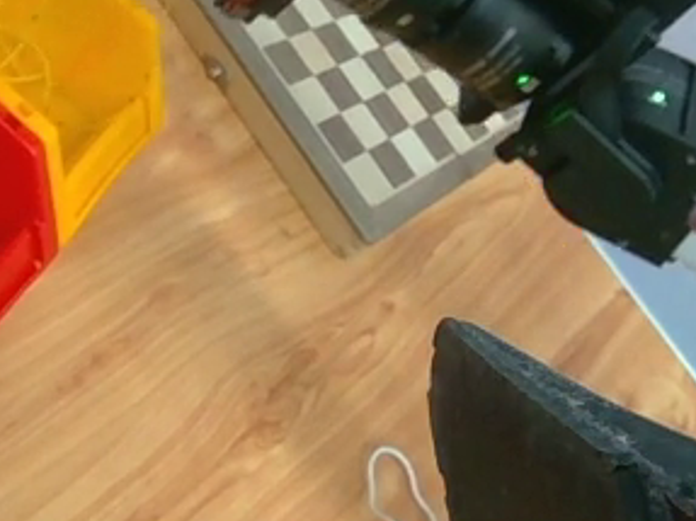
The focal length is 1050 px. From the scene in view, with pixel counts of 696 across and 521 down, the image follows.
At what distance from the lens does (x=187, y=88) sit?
65.2 cm

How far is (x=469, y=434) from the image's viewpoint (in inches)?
5.42

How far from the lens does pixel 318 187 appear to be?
2.187 feet

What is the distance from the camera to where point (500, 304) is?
0.769m

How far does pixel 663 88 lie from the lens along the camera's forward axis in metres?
0.444

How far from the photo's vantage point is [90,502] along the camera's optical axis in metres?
0.474

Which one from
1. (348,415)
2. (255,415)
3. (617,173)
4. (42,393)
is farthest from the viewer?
(348,415)

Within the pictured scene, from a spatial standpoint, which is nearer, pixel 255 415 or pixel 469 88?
pixel 469 88

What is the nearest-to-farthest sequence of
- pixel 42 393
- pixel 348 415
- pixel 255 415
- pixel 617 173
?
pixel 617 173
pixel 42 393
pixel 255 415
pixel 348 415

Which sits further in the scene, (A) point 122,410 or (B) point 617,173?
(A) point 122,410

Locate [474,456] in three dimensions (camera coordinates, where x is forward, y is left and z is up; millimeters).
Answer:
(136, -15, -24)

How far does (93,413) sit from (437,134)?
0.367 meters

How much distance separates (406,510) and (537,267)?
272 millimetres

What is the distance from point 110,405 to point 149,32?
0.631 feet

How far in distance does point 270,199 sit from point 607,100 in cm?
27.2

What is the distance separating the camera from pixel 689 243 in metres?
0.453

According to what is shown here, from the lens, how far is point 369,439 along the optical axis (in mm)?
619

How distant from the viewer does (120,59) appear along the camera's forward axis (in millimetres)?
545

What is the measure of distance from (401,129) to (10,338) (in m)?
0.349

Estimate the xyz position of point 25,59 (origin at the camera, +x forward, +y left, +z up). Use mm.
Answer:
(553, 176, 111)

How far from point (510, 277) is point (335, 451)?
0.250 meters

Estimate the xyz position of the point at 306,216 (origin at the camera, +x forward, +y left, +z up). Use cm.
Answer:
(67.3, 2.8, 2.8)
